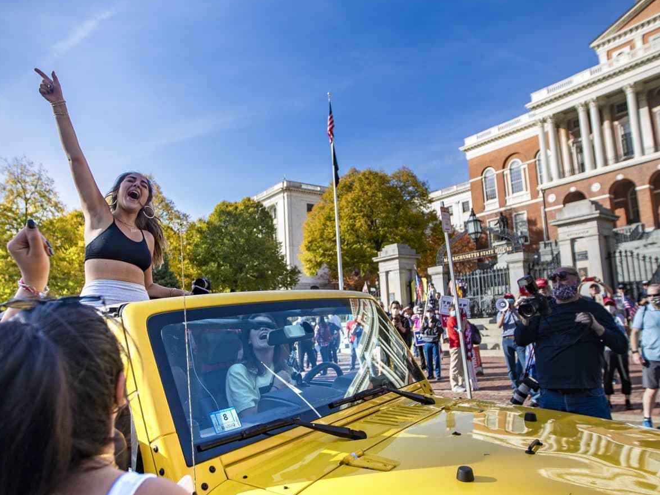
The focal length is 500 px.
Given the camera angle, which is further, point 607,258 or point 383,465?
point 607,258

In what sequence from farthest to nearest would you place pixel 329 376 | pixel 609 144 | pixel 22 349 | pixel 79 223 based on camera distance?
pixel 609 144 > pixel 79 223 > pixel 329 376 > pixel 22 349

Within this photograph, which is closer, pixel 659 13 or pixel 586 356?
pixel 586 356

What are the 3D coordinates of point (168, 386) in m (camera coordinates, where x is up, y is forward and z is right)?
(-0.54, 1.89, -0.63)

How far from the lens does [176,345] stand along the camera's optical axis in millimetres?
2033

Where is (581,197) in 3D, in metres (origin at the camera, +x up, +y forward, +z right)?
(3.60, 37.28, 18.35)

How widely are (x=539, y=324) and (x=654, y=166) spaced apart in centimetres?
3573

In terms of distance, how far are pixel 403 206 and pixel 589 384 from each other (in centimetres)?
3187

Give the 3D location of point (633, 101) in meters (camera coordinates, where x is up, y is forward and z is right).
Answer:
(9.83, 34.91, 20.50)

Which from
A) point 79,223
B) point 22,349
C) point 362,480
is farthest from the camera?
point 79,223

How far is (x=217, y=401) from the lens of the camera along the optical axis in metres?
2.06

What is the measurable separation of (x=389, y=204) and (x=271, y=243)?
8667 mm

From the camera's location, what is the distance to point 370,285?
118ft

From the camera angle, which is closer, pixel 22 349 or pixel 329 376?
pixel 22 349

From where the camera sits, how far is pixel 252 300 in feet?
7.87

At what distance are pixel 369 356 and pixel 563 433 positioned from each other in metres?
1.07

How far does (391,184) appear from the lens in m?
36.2

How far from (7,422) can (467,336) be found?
9.51m

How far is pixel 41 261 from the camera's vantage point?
2.36 m

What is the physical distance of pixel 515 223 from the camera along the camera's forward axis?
41.5m

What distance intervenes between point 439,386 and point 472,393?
5.93ft

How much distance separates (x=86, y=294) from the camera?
262 centimetres

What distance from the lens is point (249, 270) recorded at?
107 feet
